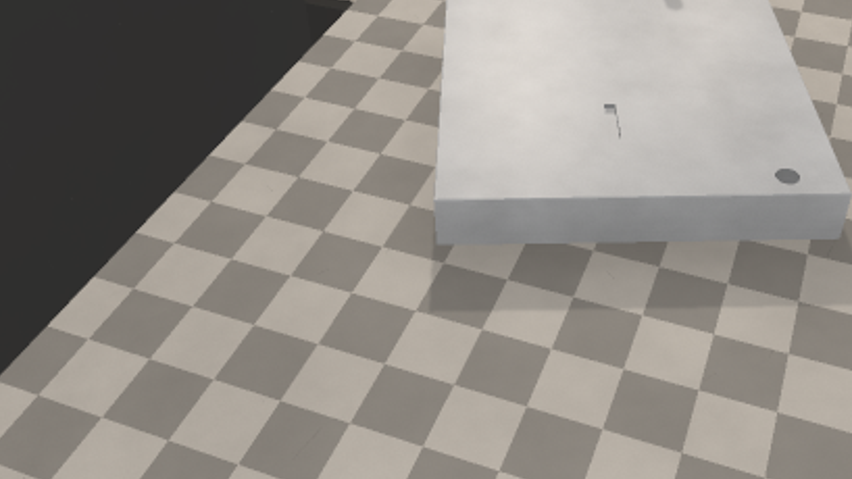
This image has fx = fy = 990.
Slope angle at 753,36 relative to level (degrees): 0
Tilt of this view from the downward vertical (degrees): 46
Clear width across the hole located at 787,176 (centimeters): 1.2
